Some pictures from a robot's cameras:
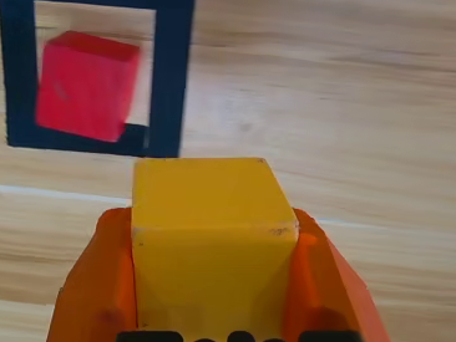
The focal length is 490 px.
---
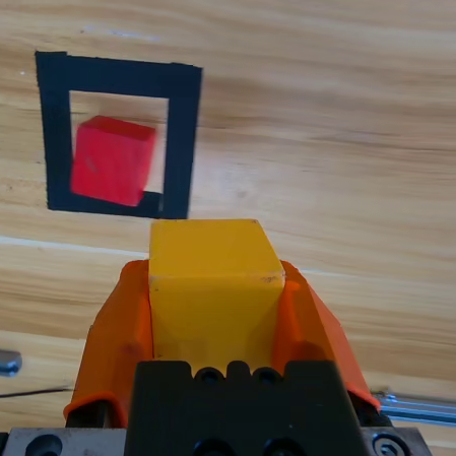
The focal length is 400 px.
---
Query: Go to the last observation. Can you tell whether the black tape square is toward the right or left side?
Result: Left.
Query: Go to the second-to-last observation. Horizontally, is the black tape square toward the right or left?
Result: Left.
